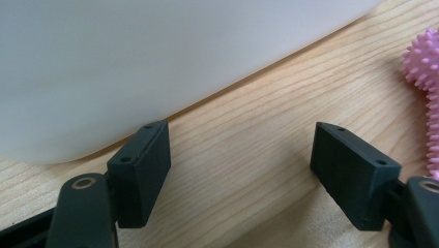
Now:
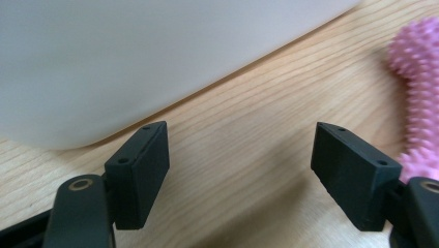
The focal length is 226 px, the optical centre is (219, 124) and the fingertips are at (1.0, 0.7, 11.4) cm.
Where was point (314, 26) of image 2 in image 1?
[321, 35]
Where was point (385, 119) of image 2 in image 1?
[401, 135]
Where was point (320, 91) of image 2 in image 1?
[328, 103]
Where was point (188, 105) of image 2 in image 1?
[186, 118]
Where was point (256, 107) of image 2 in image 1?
[258, 121]
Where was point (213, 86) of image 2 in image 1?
[214, 97]
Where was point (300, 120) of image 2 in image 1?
[306, 135]
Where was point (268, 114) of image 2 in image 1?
[271, 128]
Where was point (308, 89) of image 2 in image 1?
[315, 101]
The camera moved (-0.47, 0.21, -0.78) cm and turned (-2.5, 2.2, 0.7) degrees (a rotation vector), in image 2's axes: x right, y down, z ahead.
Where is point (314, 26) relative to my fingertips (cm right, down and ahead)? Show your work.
In image 1: (321, 35)
Lens distortion: small
With the camera's turn undone = (321, 35) rotated by (2.5, -2.2, -0.7) degrees = (311, 24)
Shift in x = 311 - 314 = -3 px, too small to triangulate
Estimated depth ≈ 13.9 cm
Right of the camera = (x - centre x) · depth / focal length = (314 - 219) · 13.9 / 226 = 5.8 cm
Down from the camera = (y - centre y) · depth / focal length = (26 - 124) · 13.9 / 226 = -6.0 cm
Offset = (right, down, depth) - fingertips = (5.8, -6.0, 13.9) - (1.0, 0.7, 11.4) = (4.8, -6.7, 2.5) cm
Between the fingers? no
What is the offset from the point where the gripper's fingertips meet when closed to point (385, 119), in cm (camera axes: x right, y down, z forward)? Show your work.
In image 1: (401, 135)
Lens distortion: small
With the camera's turn undone = (401, 135) rotated by (2.5, -2.2, -0.7) degrees = (387, 123)
Shift in y = 123 - 119 = 4 px, too small to triangulate
Estimated depth ≈ 12.6 cm
Right of the camera = (x - centre x) · depth / focal length = (385 - 219) · 12.6 / 226 = 9.3 cm
Down from the camera = (y - centre y) · depth / focal length = (119 - 124) · 12.6 / 226 = -0.3 cm
Offset = (right, down, depth) - fingertips = (9.3, -0.3, 12.6) - (1.0, 0.7, 11.4) = (8.3, -1.0, 1.2) cm
Between the fingers? no
